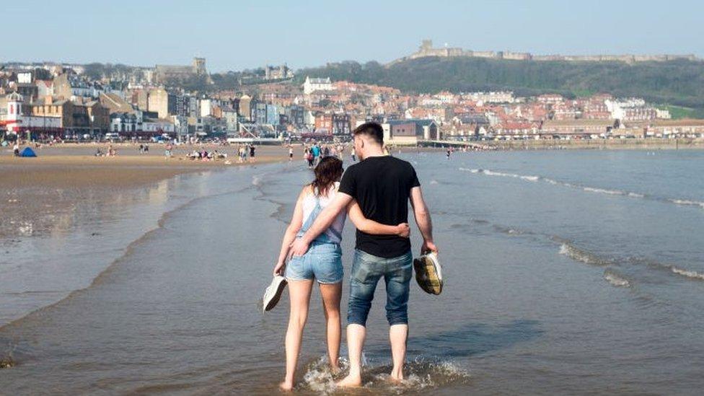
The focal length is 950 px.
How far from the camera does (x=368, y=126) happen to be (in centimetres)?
565

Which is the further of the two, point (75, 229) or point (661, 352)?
point (75, 229)

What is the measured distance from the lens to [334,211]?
5582mm

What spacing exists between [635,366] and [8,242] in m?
9.67

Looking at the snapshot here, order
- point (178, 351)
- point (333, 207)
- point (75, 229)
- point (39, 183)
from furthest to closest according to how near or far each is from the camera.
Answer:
point (39, 183), point (75, 229), point (178, 351), point (333, 207)

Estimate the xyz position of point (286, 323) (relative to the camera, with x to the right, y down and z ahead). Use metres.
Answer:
(-0.55, 1.05, 7.93)

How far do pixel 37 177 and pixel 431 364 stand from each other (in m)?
30.6

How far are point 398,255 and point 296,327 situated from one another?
0.79m

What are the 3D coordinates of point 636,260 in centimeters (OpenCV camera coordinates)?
(384, 84, 1284)

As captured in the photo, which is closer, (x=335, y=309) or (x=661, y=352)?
(x=335, y=309)

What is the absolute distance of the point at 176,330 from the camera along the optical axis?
7.60 m

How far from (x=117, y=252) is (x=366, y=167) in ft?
25.5

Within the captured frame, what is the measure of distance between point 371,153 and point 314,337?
2.28 meters

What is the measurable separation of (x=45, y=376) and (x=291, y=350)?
64.9 inches

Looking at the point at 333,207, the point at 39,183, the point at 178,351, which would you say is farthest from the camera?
the point at 39,183

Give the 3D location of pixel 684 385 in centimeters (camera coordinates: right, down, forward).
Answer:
(214, 121, 614)

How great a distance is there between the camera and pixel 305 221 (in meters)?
5.79

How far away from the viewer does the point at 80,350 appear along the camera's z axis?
22.5ft

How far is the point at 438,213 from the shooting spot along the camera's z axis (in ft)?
71.9

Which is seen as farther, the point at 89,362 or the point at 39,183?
the point at 39,183

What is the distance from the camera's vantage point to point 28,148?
63.3 m

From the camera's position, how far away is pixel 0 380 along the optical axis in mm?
5996

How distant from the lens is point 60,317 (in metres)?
8.08
